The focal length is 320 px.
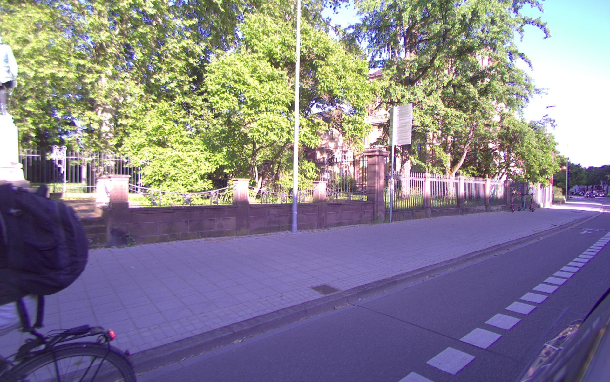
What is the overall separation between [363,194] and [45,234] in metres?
9.46

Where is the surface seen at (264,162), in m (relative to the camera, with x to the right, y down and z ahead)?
(-2.11, -1.41, 18.38)

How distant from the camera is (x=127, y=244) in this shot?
22.2ft

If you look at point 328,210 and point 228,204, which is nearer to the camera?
point 228,204

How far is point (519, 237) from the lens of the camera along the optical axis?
32.8ft

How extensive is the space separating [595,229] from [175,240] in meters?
16.2

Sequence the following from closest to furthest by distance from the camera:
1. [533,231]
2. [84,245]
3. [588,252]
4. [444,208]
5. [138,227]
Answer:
1. [84,245]
2. [138,227]
3. [588,252]
4. [533,231]
5. [444,208]

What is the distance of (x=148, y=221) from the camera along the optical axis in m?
7.11

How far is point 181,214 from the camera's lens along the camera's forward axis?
25.0ft

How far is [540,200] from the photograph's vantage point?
26504mm

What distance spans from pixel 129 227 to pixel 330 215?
20.2ft

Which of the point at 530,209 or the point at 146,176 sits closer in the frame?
the point at 146,176

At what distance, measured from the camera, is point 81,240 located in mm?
6624

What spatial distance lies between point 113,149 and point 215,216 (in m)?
14.7

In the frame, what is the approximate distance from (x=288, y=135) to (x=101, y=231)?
578 centimetres

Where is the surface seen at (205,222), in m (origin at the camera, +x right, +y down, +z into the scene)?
(-2.42, 0.84, 7.99)

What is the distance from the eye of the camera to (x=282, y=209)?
31.2 ft

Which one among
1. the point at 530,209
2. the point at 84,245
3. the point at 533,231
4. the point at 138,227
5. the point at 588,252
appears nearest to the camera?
the point at 84,245

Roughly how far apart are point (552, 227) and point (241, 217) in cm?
1266

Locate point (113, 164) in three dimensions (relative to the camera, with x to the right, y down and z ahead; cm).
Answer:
(-1330, -157, 2234)

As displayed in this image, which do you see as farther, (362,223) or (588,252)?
(362,223)

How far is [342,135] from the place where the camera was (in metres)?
11.4

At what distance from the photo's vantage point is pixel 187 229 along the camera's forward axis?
303 inches
